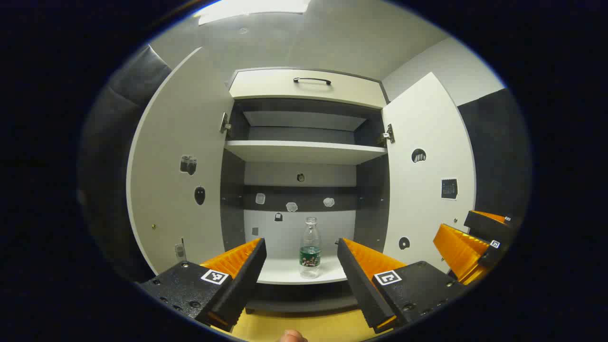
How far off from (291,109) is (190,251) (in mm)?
509

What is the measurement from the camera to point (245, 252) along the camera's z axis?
0.110 metres

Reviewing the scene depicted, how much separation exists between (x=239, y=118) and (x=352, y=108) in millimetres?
373

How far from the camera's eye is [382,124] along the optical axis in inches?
16.39

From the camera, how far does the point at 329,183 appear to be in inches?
24.48

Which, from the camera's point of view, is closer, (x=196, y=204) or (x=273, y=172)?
(x=196, y=204)

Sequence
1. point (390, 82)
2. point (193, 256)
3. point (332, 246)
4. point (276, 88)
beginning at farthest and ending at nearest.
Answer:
1. point (390, 82)
2. point (332, 246)
3. point (276, 88)
4. point (193, 256)

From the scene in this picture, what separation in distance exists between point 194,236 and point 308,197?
1.523 ft

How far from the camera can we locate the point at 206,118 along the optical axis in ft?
0.804

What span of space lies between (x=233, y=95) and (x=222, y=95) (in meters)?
0.084

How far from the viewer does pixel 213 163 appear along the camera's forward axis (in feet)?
0.993

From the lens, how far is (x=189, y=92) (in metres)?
0.165

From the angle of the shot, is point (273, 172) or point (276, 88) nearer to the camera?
point (276, 88)

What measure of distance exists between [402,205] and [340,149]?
0.791 feet

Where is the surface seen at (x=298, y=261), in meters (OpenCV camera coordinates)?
(-0.017, 0.369, 0.471)

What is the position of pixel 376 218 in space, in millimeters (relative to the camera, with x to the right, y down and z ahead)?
(244, 168, 437)

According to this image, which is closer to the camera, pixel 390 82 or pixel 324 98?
pixel 324 98

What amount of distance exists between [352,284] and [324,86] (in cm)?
50.0

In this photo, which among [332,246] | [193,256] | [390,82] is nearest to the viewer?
[193,256]

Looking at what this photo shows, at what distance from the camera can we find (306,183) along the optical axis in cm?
61.5

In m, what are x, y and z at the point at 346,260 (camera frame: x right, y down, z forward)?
(0.039, 0.086, 0.109)

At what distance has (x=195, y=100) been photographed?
0.191 metres

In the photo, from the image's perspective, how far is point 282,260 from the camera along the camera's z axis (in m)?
0.477
